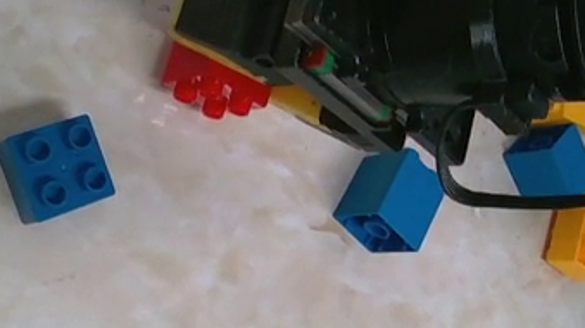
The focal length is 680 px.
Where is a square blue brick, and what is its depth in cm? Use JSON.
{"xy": [54, 168], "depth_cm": 24.1}
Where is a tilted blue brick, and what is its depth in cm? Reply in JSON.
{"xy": [389, 199], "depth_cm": 31.3}
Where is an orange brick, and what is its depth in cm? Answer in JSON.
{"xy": [582, 237], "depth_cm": 41.1}
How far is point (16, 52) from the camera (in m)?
0.26
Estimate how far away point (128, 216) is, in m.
0.28
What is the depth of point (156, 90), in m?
0.29
